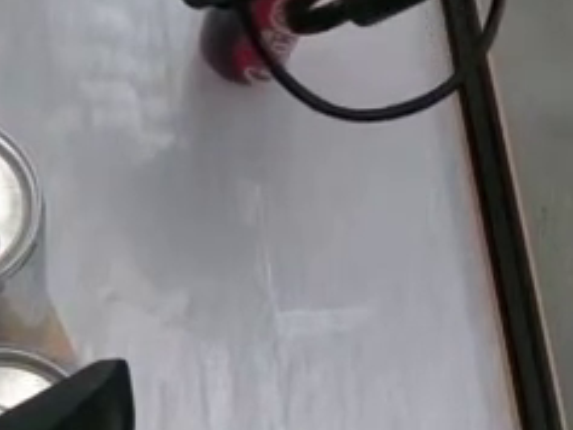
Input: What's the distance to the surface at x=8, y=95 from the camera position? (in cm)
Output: About 52.0 centimeters.
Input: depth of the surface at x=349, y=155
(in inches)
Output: About 22.5 inches.
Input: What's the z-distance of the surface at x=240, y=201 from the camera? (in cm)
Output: About 53.5 centimeters.
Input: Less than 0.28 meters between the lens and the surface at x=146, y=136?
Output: No.
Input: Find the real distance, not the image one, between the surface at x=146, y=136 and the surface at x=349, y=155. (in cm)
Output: About 14.5 centimeters.
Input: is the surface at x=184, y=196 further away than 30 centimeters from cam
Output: Yes.
